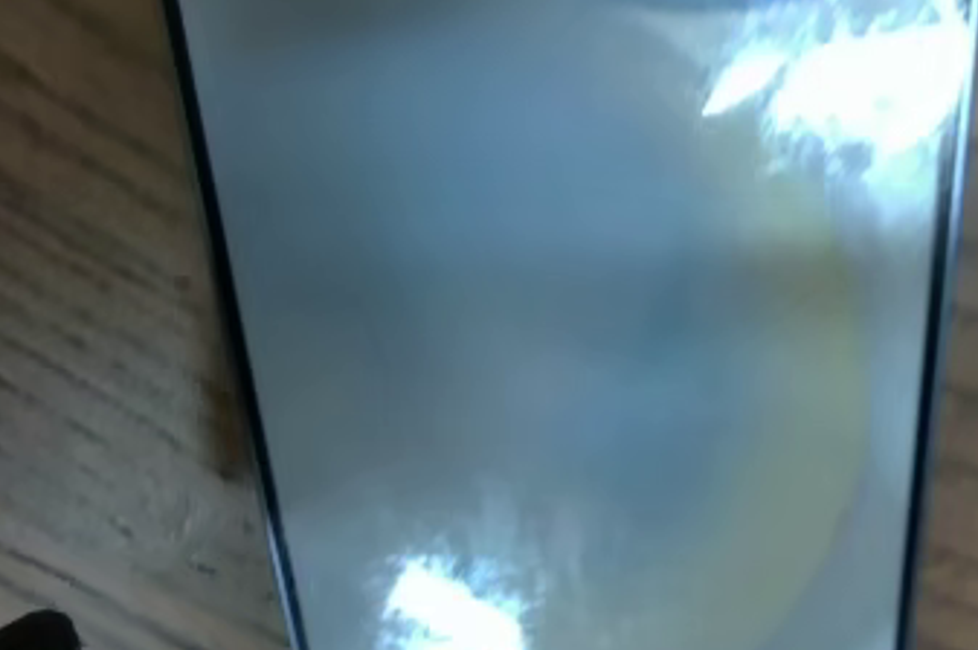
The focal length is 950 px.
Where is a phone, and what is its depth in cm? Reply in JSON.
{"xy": [576, 42], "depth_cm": 9.0}
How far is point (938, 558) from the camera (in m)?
0.12
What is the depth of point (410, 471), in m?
0.11
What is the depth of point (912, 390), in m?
0.11
